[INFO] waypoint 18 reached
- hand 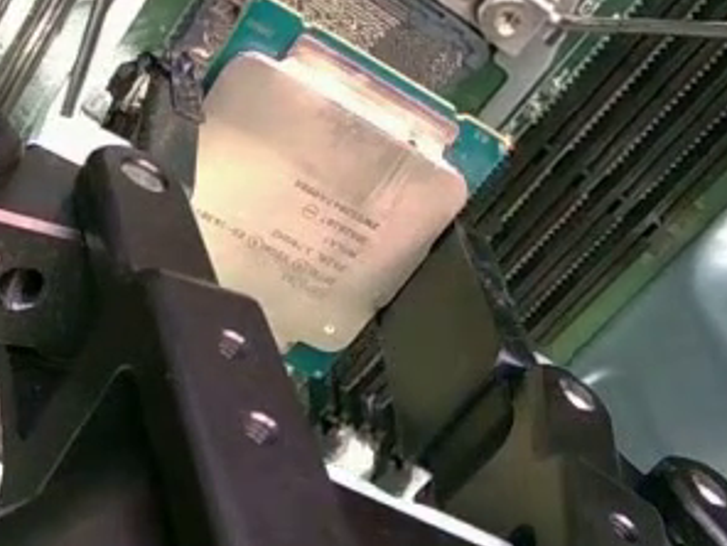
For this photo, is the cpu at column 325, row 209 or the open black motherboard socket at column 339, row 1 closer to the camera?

the cpu

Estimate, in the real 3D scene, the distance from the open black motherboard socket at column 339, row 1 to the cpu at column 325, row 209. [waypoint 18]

0.048 m

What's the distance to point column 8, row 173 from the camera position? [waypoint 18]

0.105 m

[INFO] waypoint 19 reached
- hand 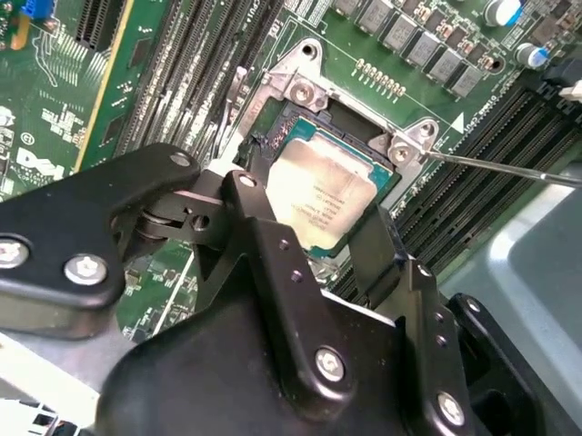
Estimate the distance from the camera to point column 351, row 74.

0.135 m

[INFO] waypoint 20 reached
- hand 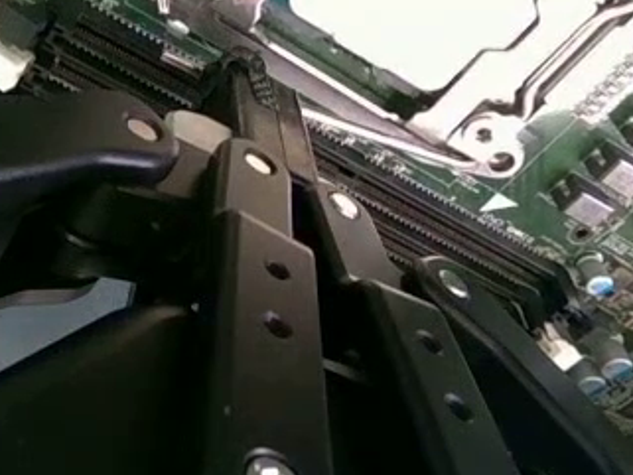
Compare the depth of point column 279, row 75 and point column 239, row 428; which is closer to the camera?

point column 239, row 428

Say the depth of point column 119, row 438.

0.072 m

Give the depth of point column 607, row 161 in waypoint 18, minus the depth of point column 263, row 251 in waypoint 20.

0.105 m

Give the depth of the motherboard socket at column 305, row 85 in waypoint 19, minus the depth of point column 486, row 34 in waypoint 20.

-0.025 m

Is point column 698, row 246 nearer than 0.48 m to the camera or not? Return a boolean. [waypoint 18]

true

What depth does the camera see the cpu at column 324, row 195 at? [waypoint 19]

0.149 m

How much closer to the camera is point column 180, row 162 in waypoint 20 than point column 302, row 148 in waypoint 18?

0.029 m

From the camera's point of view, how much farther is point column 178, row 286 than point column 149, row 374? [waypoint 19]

0.137 m

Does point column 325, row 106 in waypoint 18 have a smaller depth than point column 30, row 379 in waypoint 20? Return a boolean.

false

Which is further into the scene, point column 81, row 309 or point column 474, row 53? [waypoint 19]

point column 474, row 53

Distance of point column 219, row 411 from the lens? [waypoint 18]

0.078 m

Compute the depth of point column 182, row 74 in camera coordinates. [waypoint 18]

0.143 m

